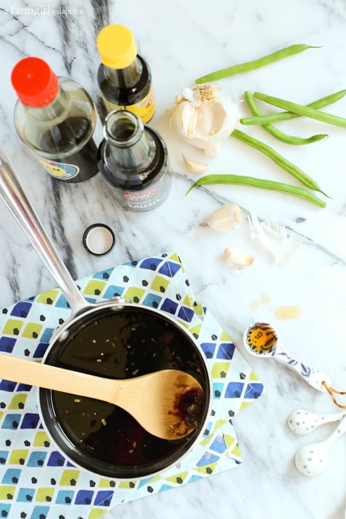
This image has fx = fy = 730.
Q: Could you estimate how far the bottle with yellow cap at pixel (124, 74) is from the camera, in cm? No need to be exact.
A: About 58 centimeters.
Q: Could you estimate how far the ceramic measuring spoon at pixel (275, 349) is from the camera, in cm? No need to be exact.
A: About 64 centimeters.
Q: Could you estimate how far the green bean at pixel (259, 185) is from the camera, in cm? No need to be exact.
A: About 66 centimeters.
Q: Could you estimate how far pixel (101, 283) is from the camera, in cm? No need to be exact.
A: About 65 centimeters.
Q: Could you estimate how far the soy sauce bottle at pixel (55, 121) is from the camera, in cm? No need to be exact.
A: About 55 centimeters.
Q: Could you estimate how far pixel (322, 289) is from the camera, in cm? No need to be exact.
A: About 66 centimeters.
